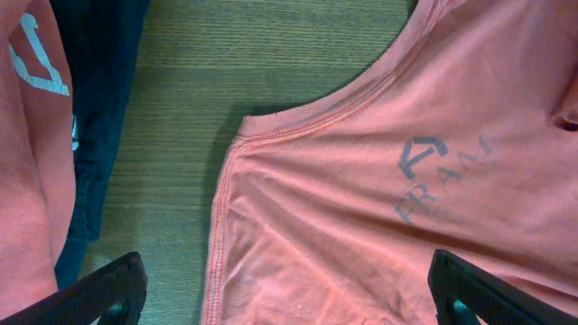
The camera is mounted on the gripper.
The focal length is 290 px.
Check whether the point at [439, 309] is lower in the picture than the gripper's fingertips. Yes.
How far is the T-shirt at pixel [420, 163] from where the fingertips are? The Euclidean distance from the gripper fingertips to the T-shirt at pixel [420, 163] is 17.7 cm.
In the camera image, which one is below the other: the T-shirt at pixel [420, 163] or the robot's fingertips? The robot's fingertips appear below the T-shirt at pixel [420, 163] in the camera image.
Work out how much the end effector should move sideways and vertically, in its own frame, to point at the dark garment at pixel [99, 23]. The sideways and vertical offset from the gripper's axis to the dark garment at pixel [99, 23] is 11.0 cm left and 7.1 cm up.
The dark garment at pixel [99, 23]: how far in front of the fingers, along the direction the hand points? Moving straight along its axis, the tool tip reaches the level of the dark garment at pixel [99, 23] after 11.7 cm.
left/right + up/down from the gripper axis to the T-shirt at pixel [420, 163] To center the T-shirt at pixel [420, 163] on the tool axis, the gripper moves 10.5 cm right and 3.1 cm down.
